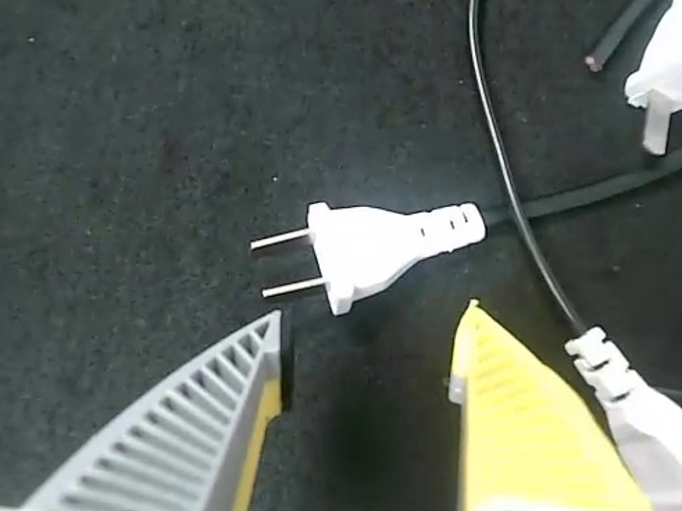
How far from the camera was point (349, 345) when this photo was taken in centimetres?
14.6

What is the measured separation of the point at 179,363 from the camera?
0.479ft

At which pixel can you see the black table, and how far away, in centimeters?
(102,72), 15.8 centimeters

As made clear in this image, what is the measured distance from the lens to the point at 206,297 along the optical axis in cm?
14.8

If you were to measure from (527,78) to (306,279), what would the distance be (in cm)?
7.4

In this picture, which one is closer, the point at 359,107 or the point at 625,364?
the point at 625,364

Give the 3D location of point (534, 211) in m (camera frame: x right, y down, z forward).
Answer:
(0.045, -0.010, 0.150)

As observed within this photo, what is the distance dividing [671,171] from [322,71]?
0.09 metres

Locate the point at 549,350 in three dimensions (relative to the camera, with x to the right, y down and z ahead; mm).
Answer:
(47, 21, 146)

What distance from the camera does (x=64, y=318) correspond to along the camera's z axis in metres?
0.15

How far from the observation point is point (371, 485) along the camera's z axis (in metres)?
0.14

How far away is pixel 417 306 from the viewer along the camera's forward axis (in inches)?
5.81

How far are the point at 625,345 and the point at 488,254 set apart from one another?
3.6 centimetres

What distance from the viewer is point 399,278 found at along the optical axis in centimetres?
14.9

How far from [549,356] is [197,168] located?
9.4 centimetres

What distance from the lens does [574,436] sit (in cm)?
9.5

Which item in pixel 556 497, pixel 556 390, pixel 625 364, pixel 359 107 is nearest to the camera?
pixel 556 497
